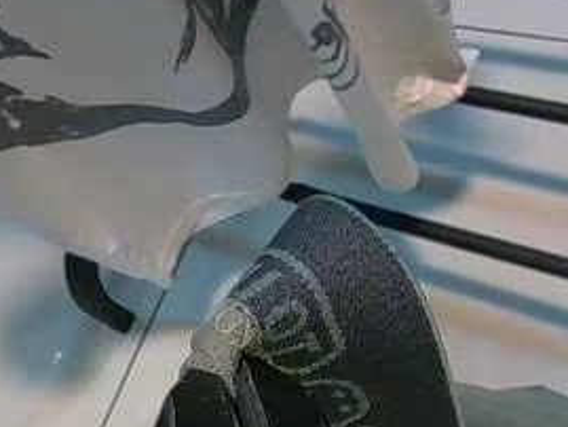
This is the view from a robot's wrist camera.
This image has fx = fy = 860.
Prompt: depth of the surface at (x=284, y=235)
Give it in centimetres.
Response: approximately 11.4 centimetres

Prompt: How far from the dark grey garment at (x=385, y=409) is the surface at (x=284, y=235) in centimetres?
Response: approximately 2.9 centimetres

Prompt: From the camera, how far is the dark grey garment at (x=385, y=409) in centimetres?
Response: approximately 12.1 centimetres

